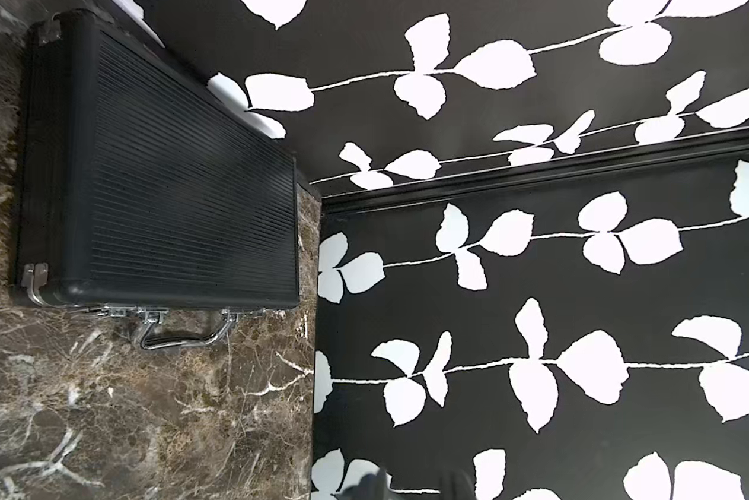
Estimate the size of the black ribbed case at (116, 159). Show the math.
True size ≈ 28.8 cm
Endpoints: (20, 157), (293, 163)
Apparent size = √((293 − 20)² + (163 − 157)²) = 273 px
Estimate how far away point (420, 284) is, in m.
0.776
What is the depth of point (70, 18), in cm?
29.3
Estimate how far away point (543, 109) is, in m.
0.600
